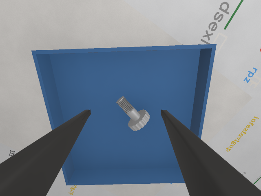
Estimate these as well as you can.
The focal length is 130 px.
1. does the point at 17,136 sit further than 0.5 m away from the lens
No
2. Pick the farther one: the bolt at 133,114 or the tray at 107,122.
The tray
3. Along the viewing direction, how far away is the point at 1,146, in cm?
Approximately 20.0 cm
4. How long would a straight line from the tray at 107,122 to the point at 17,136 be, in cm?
Approximately 13.5 cm
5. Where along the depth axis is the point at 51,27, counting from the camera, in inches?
Approximately 5.8 in
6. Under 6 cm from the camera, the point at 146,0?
No
